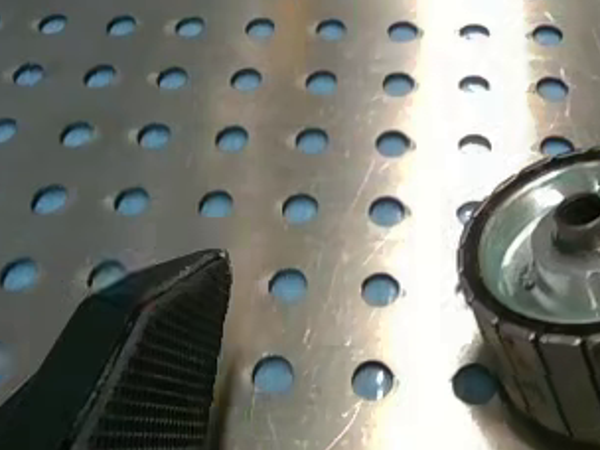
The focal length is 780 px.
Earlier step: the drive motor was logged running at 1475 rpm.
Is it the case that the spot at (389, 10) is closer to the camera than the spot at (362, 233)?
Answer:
no
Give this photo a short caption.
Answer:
Gripper finger above a perforated metal surface
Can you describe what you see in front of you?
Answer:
A scratched, shiny metal sheet with rows of round holes fills most of the view, and blue shows through many of the holes. A round metallic part with a ribbed outer side and a hollow center post sits at the right edge. A dark, ridged gripper finger reaches in from the lower left.
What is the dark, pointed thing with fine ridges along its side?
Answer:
It looks like one of my gripper's fingers.
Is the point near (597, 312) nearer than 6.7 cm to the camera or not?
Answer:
no
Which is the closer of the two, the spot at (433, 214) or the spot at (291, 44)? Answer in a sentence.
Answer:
Comparing the spot at (433, 214) with the spot at (291, 44), the nearer to the camera is the spot at (433, 214).
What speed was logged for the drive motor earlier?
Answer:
The drive motor was logged at 1475 rpm.
